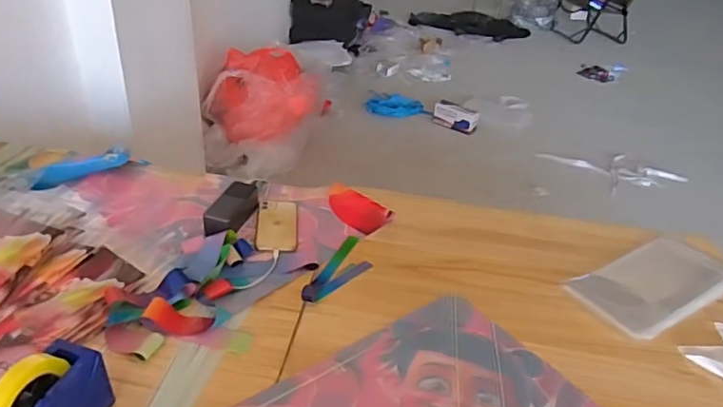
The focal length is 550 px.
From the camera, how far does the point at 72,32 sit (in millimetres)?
1352

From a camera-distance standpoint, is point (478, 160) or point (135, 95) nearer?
point (135, 95)

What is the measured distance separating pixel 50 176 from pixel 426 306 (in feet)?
2.395

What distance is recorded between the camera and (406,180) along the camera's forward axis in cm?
233.0

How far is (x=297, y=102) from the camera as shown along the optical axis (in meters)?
2.166

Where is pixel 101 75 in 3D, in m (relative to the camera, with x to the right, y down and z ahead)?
(-0.667, -0.328, 1.398)

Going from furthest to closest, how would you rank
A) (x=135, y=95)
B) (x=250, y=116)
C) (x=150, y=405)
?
(x=250, y=116) > (x=135, y=95) > (x=150, y=405)

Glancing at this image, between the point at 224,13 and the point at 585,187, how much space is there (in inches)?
59.14

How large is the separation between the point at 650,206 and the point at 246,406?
198.5 centimetres

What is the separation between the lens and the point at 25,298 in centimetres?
76.9

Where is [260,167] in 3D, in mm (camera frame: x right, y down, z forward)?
(-394, -139, 2126)

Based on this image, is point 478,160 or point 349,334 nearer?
point 349,334

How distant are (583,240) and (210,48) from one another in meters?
1.501

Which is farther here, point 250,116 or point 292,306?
point 250,116

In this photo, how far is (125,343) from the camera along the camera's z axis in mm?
762

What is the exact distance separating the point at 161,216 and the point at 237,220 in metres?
0.154

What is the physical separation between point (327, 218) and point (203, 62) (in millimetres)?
1190

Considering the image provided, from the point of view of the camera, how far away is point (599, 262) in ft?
3.183

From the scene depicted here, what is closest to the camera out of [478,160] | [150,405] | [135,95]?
[150,405]

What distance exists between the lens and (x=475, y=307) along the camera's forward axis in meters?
0.898

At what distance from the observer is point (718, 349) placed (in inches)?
32.90

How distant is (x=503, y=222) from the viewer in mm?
1113

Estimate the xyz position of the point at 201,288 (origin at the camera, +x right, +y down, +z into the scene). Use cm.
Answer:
(-24.9, 13.2, 84.9)
